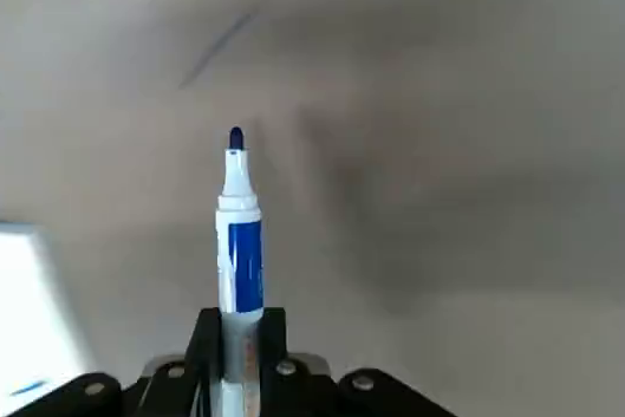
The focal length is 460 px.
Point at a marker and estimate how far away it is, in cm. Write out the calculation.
Pixel: (239, 213)
Opposite edges: (219, 288), (262, 286)
Size in pixels = √((262 − 219)² + (288 − 286)²) = 43 px
True size ≈ 1.3 cm
Depth = focal length × true size ÷ size in pixels = 460 × 1.3 ÷ 43 = 13.9 cm
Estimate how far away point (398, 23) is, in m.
0.14
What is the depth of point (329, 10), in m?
0.14
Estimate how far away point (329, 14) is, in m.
0.14
